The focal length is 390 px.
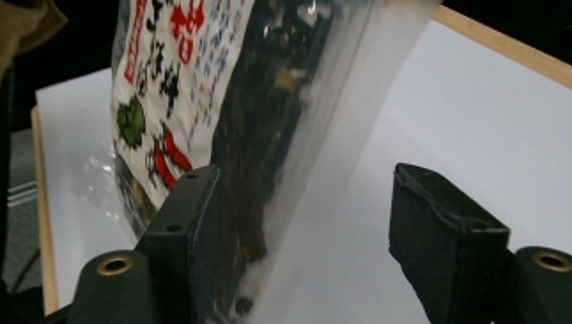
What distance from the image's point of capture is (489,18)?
1.514 metres

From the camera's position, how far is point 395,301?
253mm

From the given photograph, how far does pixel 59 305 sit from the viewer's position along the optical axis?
0.264 m

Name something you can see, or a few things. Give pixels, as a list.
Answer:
- bag (254, 45)

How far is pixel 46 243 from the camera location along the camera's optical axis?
305 mm

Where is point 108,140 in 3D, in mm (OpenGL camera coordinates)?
(-179, 21, -383)

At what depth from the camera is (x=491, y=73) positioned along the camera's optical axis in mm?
431

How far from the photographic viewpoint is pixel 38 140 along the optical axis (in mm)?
393

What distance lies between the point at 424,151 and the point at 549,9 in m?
1.374

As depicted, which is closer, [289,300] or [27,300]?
[289,300]

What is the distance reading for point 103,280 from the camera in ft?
0.201

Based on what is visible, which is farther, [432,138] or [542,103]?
[542,103]

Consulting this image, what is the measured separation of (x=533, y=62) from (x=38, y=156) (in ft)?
1.852

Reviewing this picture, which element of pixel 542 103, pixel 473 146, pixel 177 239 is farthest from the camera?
pixel 542 103

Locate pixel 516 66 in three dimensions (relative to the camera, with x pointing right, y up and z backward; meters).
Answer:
(0.257, 0.107, -0.438)

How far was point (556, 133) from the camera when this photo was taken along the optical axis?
35.8 centimetres
